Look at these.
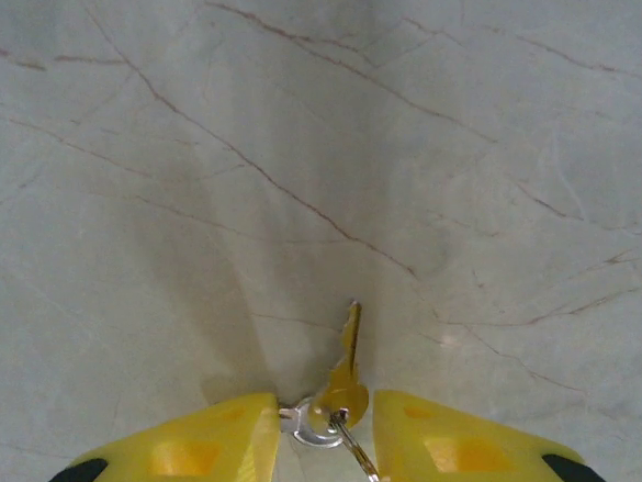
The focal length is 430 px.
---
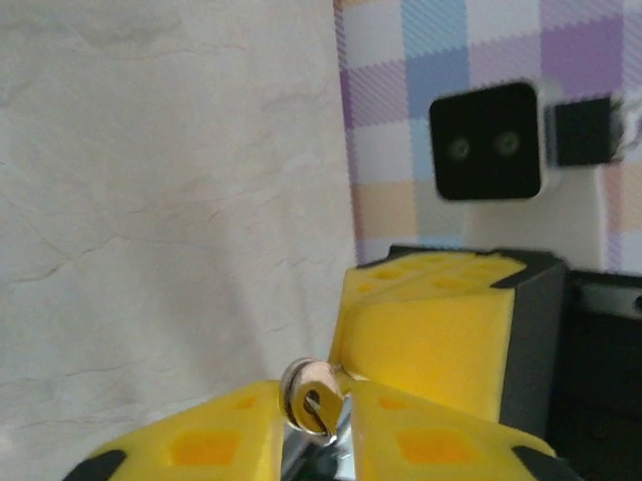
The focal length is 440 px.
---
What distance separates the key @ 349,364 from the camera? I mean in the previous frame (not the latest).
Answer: 8.7 cm
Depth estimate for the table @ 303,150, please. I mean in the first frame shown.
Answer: 7.0 cm
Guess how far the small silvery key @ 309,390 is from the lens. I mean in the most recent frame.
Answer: 8.6 cm
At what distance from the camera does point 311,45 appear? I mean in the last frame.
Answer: 52.3 cm
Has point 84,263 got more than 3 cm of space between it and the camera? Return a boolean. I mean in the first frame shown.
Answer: True
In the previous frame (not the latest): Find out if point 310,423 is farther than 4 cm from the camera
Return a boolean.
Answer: True
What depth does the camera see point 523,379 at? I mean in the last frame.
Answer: 10.5 cm
